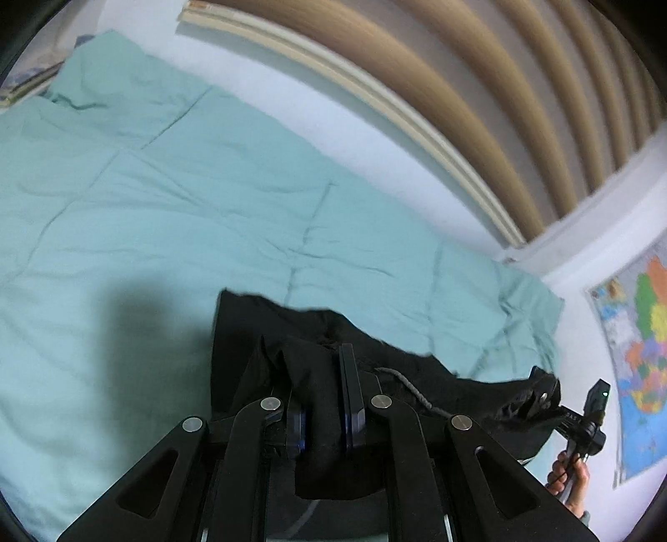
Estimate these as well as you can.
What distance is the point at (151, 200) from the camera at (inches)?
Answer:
11.7 in from the camera.
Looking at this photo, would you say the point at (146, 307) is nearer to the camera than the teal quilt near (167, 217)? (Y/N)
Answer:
Y
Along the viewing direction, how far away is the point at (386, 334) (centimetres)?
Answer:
47.8 cm from the camera.
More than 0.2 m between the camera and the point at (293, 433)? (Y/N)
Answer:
N
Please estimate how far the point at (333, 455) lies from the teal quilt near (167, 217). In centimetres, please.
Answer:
Best guess: 36.4 cm.
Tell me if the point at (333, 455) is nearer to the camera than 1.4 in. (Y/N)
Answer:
N
